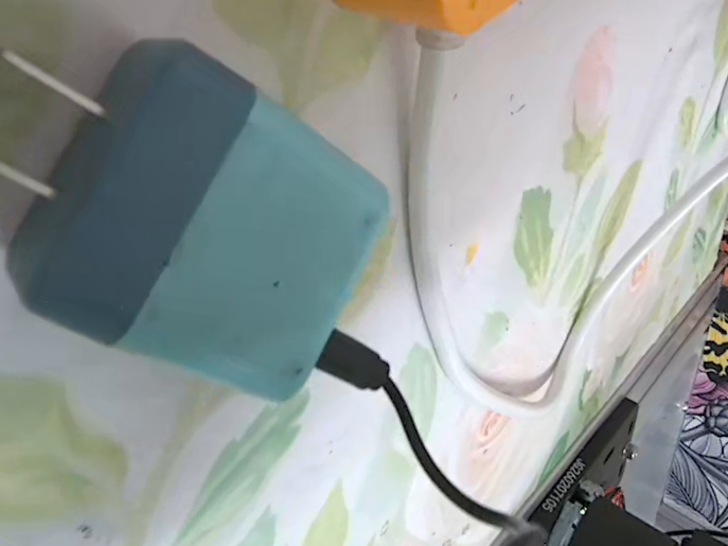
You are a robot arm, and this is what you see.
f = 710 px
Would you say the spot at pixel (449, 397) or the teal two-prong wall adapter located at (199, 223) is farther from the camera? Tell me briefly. The spot at pixel (449, 397) is the more distant one.
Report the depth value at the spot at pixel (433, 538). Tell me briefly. The depth is 29.0 centimeters.
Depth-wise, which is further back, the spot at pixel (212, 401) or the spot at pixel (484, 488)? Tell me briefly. That would be the spot at pixel (484, 488).
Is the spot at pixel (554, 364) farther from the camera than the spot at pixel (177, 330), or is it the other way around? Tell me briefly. The spot at pixel (554, 364) is more distant.
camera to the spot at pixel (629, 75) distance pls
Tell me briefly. 28.1 centimeters.
